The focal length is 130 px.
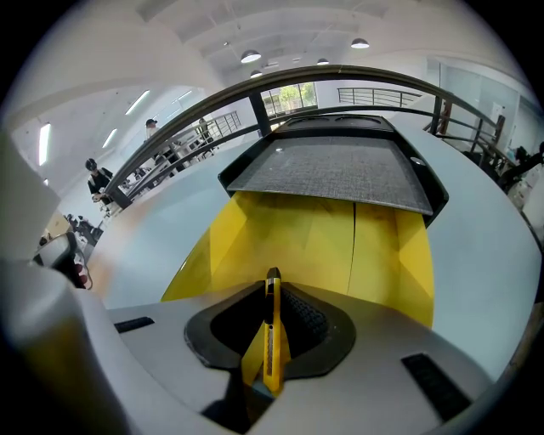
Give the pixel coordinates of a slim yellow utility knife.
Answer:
(270, 336)

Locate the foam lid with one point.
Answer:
(340, 169)

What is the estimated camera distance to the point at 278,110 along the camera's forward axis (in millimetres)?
5848

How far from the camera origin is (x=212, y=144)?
0.71m

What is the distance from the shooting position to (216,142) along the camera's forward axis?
0.69 m

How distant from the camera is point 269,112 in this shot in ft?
19.51
